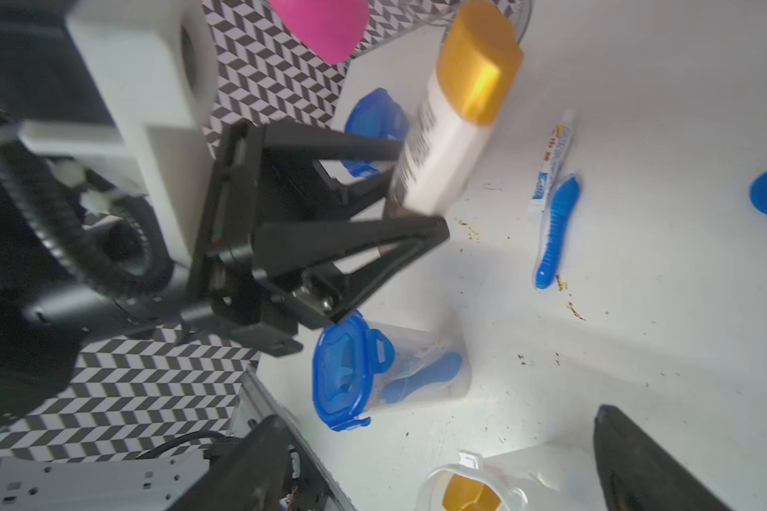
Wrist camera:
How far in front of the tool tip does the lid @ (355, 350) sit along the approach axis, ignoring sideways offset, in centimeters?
around 14.0 centimeters
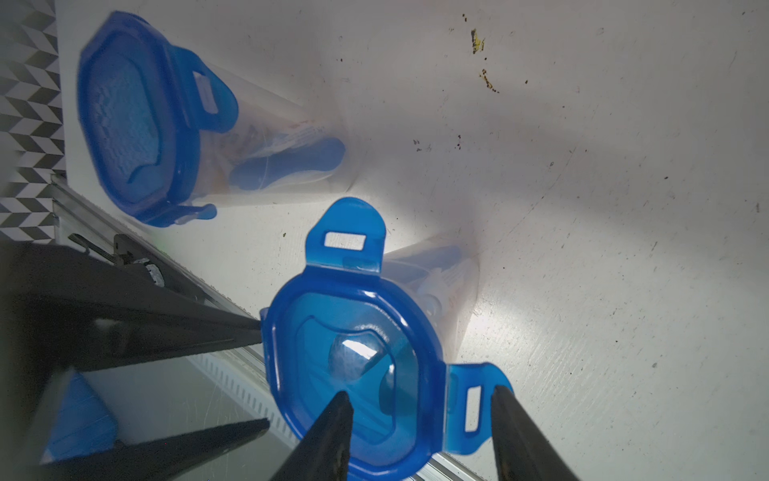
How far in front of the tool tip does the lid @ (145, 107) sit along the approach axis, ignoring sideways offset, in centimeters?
around 7.6 centimeters
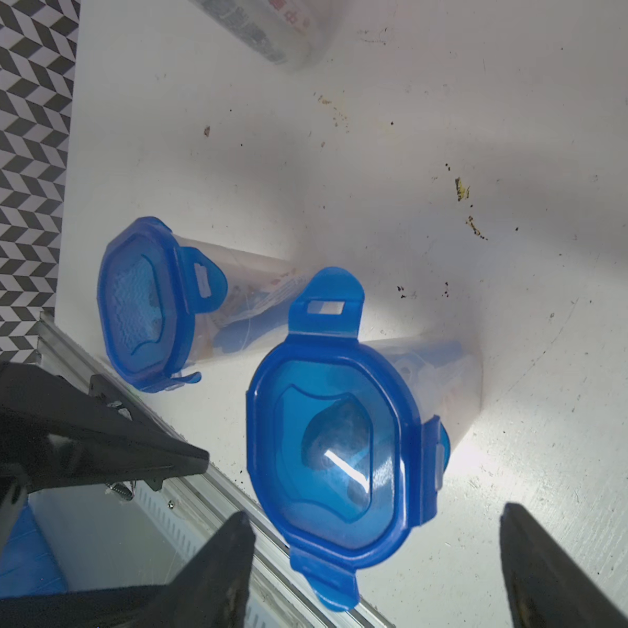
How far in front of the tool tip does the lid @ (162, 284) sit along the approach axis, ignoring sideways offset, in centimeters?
around 10.8 centimeters
